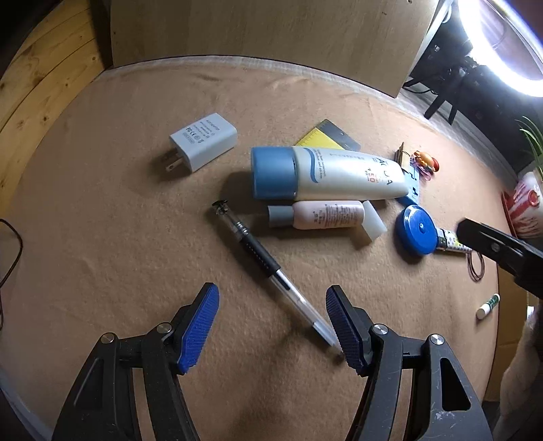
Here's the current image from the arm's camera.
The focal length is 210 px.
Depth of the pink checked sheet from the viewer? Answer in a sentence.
I don't see any pink checked sheet in this image.

Which one's further back, the spot at pixel (347, 198) or the spot at pixel (310, 114)? Answer in a sentence.
Of the spot at pixel (347, 198) and the spot at pixel (310, 114), the one farther from the camera is the spot at pixel (310, 114).

